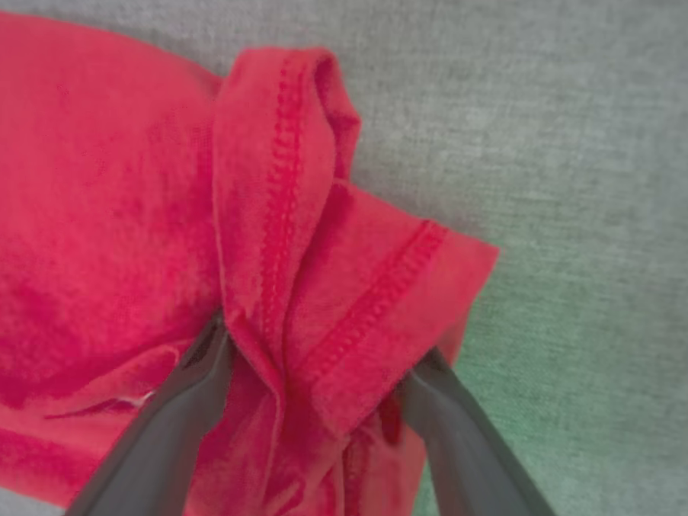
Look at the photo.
Query: How far away does the point at column 272, row 457 sit from the point where this was shot?
Result: 0.090 meters
Query: Report the depth value at the point at column 268, row 415.
Result: 0.090 meters
Query: Could you estimate how far the point at column 301, row 340 is from the camera?
Result: 0.085 meters
Query: Along the viewing direction, how far away is the point at column 681, row 306?
Result: 0.089 meters
Query: what's the real distance the point at column 342, row 27 to the point at column 268, row 415
Result: 0.093 meters
Query: How far from the point at column 225, row 278 is the point at column 168, row 117?
Result: 0.038 meters
